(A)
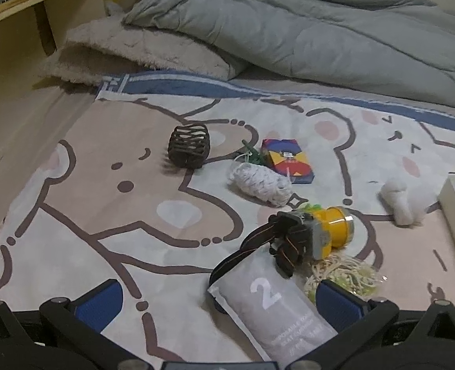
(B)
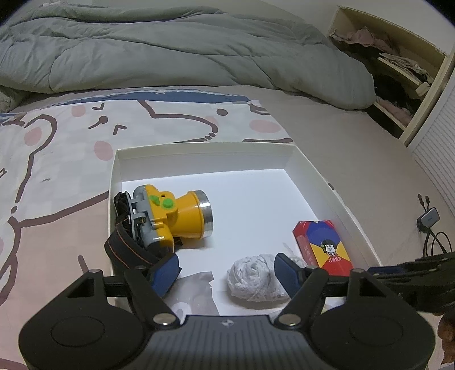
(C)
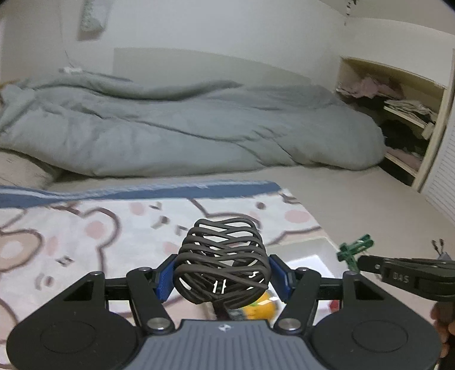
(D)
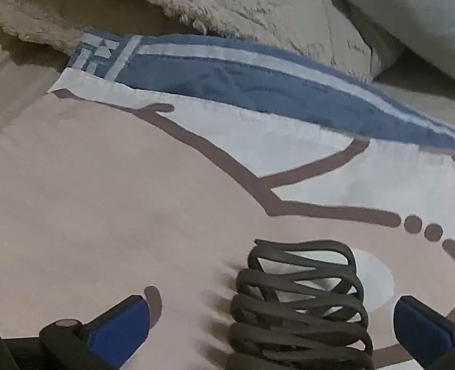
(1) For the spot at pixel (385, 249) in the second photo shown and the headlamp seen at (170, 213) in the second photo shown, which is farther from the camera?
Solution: the spot at pixel (385, 249) in the second photo shown
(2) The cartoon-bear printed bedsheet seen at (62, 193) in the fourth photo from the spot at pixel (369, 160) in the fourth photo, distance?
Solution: about 8.3 inches
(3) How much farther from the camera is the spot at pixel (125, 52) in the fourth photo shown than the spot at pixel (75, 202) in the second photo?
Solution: 5.1 inches
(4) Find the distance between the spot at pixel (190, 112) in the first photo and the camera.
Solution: about 21.8 inches
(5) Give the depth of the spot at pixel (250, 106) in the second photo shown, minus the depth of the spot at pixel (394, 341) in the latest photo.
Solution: 10.5 inches
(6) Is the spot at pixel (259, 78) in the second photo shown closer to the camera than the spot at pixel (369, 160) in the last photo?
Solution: nope
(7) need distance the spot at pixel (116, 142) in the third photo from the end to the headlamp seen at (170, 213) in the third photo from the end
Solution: about 8.1 inches
